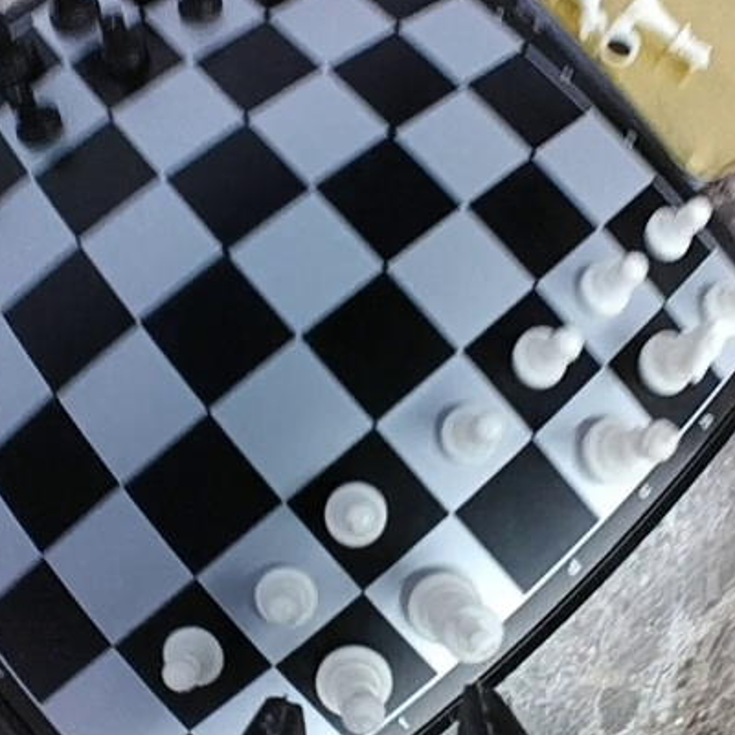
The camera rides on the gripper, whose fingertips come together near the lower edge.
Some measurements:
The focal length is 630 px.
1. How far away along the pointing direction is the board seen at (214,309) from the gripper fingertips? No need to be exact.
10 centimeters
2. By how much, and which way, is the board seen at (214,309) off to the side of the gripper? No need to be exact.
Left by 5 centimeters
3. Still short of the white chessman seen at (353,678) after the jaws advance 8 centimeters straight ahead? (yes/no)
No
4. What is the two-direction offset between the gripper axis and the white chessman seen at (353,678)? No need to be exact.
Left by 1 centimeter, then down by 4 centimeters
